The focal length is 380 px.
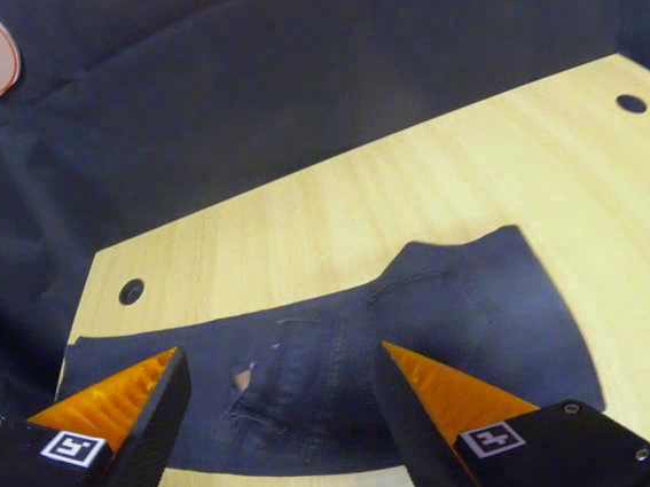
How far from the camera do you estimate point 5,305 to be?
0.638 metres

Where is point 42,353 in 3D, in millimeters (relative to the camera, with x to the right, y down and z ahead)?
(-722, 368, 731)

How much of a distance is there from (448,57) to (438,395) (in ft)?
1.650

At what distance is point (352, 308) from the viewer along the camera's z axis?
355 mm

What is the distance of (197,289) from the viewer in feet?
1.629

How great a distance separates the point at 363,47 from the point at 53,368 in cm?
110.6

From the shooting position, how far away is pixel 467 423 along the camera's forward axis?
0.306ft

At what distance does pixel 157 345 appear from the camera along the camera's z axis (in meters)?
0.436

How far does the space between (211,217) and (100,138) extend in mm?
245

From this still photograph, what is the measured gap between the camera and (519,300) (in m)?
0.297

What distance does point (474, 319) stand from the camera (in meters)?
0.290

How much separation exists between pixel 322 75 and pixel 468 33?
0.738 ft

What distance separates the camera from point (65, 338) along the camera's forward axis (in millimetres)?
748

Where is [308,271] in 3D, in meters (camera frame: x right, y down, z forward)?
(-0.019, 0.038, 0.450)

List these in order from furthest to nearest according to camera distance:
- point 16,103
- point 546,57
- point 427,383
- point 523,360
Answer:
point 546,57
point 16,103
point 523,360
point 427,383

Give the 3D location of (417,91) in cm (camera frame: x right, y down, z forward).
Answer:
(14.6, -24.9, 49.2)

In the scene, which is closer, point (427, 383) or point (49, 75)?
point (427, 383)

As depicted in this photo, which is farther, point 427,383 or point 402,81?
point 402,81

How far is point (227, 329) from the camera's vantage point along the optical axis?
0.415 metres

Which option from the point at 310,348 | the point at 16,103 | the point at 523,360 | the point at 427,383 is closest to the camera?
the point at 427,383

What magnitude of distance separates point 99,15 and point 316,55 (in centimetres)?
29.2

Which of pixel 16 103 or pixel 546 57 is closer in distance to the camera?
pixel 16 103

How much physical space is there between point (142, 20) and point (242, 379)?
0.485 m
